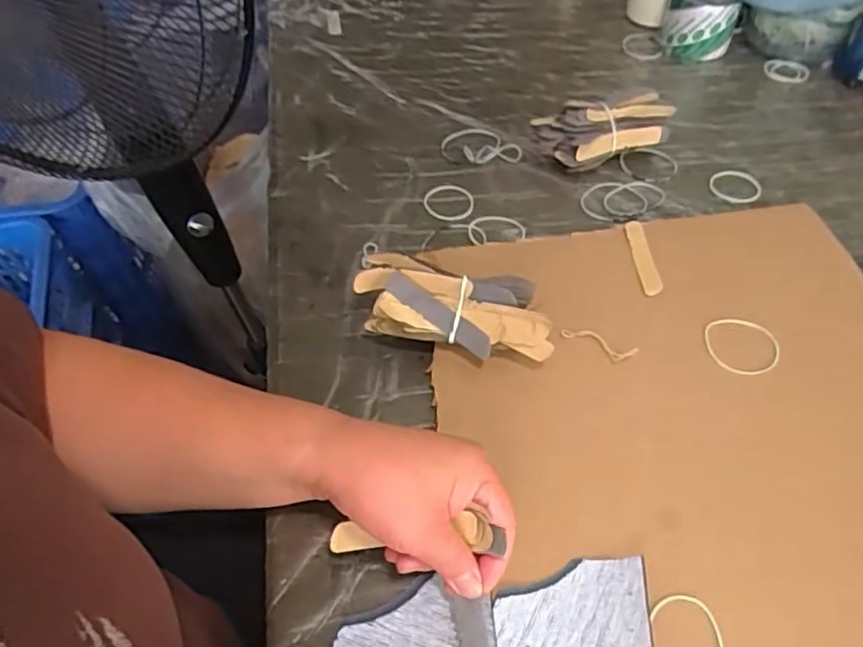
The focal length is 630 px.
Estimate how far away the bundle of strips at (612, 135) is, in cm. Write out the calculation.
Endpoints: (545, 153), (674, 106)
Physical span ~ 13.1 cm
Apparent span = sqrt((674 - 545)**2 + (153 - 106)**2) = 137 px
Depth = focal length * physical span / apparent span = 630 * 13.1 / 137 = 60.2 cm
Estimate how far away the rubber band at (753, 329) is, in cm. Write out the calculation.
Endpoints: (704, 347), (780, 347)
Physical span ~ 5.8 cm
Apparent span = 780 - 704 = 76 px
Depth = focal length * physical span / apparent span = 630 * 5.8 / 76 = 48.1 cm
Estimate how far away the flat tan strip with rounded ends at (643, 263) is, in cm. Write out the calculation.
Endpoints: (631, 221), (656, 295)
Physical span ~ 6.6 cm
Apparent span = sqrt((656 - 631)**2 + (295 - 221)**2) = 78 px
Depth = focal length * physical span / apparent span = 630 * 6.6 / 78 = 53.3 cm
